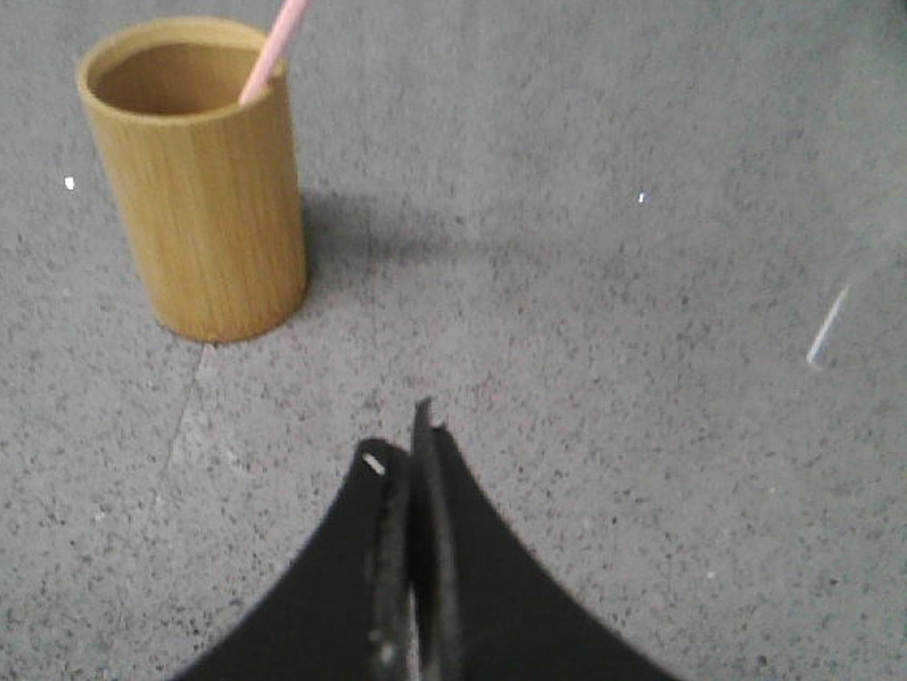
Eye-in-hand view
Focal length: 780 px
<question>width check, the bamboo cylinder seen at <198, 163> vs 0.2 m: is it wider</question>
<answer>No</answer>
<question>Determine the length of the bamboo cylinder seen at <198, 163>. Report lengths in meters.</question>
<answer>Approx. 0.147 m</answer>
